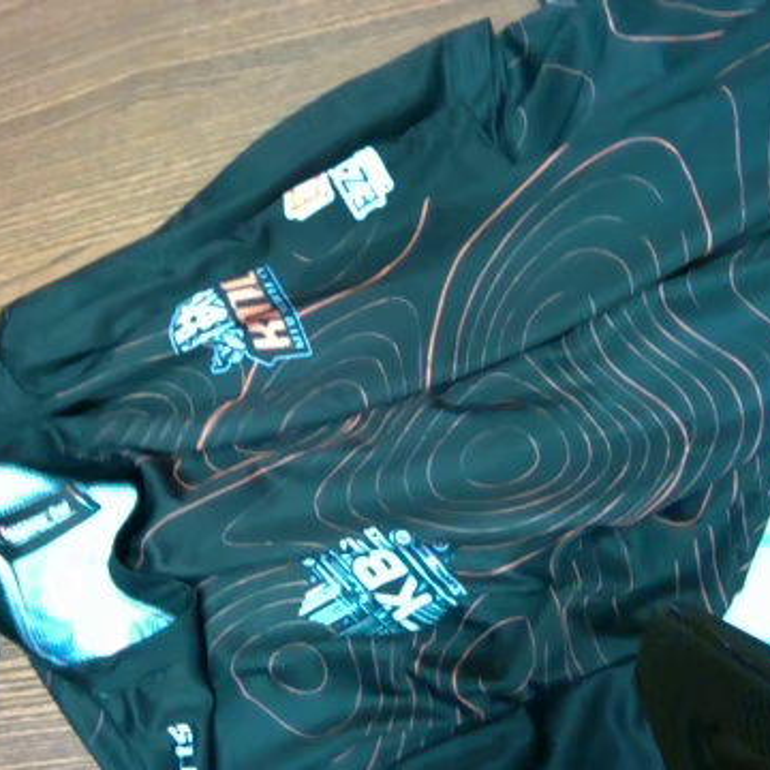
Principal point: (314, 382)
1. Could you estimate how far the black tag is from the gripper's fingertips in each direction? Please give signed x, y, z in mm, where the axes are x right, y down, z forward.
-142, 38, 237
